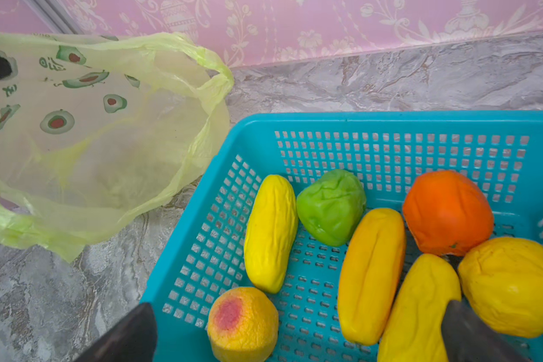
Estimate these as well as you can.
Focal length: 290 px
### Planning a pinch grasp on the fruit at pixel x=370, y=276: how wide is it (cm)? Round it.
5 centimetres

### What's the z-distance of the fruit at pixel x=370, y=276 from the camera (cm)? Round it.
26 centimetres

